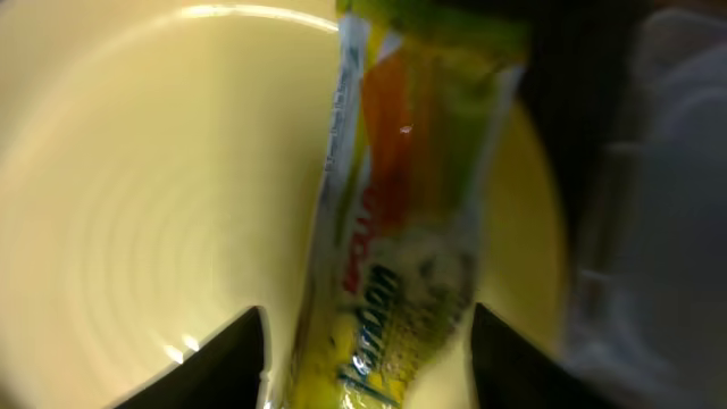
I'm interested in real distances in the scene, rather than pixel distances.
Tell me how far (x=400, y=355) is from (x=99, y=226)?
0.104 meters

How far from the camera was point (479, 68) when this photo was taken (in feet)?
0.310

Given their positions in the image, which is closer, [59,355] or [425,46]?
[425,46]

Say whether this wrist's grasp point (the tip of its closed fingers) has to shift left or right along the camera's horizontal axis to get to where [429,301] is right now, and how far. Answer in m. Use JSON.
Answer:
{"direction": "right", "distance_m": 0.020}

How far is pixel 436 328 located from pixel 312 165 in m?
0.065

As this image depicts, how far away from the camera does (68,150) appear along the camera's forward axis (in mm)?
117

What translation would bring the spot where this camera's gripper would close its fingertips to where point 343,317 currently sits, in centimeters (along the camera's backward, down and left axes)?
(-1.5, -0.1, 0.5)

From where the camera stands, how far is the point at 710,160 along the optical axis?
13.0 centimetres

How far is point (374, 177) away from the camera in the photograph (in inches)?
4.06

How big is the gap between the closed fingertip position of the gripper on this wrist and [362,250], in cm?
2.4

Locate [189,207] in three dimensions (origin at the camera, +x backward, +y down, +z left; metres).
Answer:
(-0.121, 0.001, 0.056)

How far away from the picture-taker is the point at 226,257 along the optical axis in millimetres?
122

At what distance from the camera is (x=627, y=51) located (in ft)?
0.430

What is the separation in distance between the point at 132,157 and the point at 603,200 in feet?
0.528

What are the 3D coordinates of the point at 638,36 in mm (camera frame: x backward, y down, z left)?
(-132, -60, -101)

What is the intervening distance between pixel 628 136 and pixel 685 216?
0.035 meters

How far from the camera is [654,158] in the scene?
130 mm

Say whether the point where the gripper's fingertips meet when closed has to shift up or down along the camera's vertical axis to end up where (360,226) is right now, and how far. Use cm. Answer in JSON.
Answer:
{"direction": "up", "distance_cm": 2.8}

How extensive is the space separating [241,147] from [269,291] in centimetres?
4.9

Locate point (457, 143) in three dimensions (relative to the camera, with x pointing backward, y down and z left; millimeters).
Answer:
(-98, -16, -26)

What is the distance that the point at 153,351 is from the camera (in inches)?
4.73

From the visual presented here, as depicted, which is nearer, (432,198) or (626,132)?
(432,198)

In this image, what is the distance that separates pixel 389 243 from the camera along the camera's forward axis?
10.5cm

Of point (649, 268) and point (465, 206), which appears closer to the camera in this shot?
point (465, 206)

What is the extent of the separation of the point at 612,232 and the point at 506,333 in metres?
0.079
